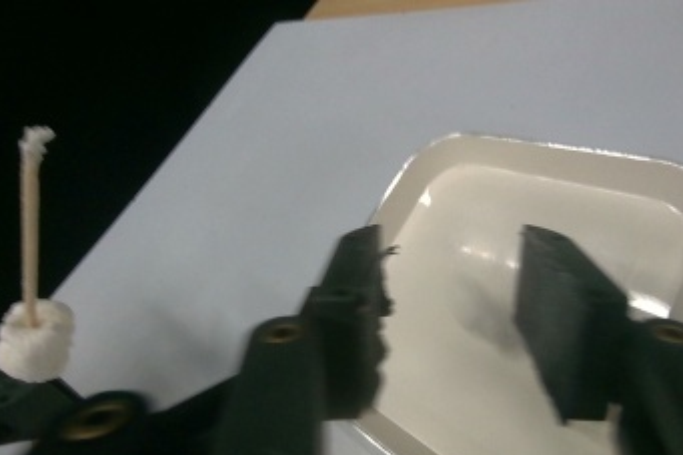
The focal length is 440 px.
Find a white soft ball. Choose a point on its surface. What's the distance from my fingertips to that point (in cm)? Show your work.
Where the fingertips would meet: at (442, 265), depth ≈ 11.2 cm
White soft ball: at (29, 351), depth ≈ 13.3 cm
Forward = object depth - fingertip depth = 13.3 - 11.2 = 2.1 cm
Right of the fingertips ≈ -12.6 cm
Down from the fingertips ≈ 2.8 cm
Straight-line distance = √(forward² + right² + down²) = √(2.1² + (-12.6)² + 2.8²) = 13.1 cm
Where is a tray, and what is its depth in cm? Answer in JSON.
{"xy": [463, 425], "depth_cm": 17.3}
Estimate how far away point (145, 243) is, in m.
0.38
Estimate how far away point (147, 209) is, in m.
0.41
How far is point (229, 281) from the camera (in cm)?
29.4
